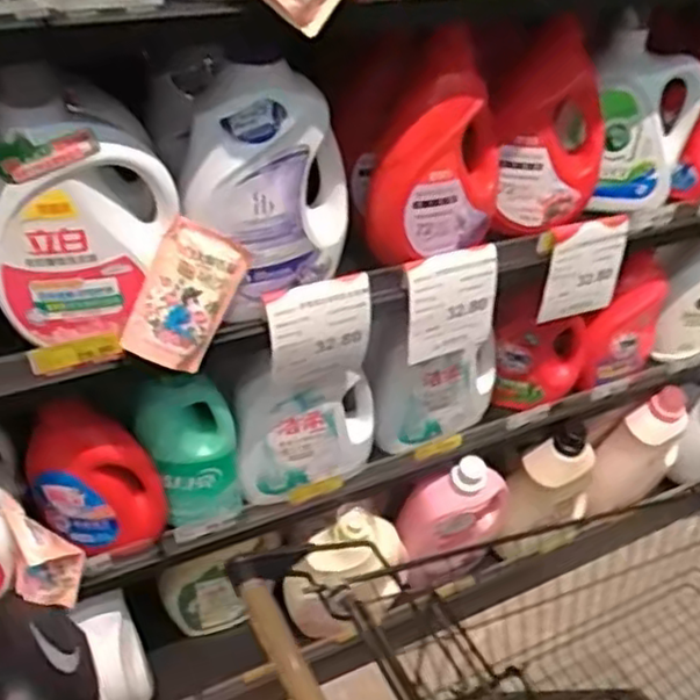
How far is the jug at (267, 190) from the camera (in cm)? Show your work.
Endpoints: (227, 62), (286, 290)
Actual size ~ 27.0 cm
Apparent size = sqrt((286 - 227)**2 + (290 - 62)**2) = 236 px
Focal length ~ 790 px
Depth = focal length * actual size / apparent size = 790 * 27.0 / 236 = 90.4 cm
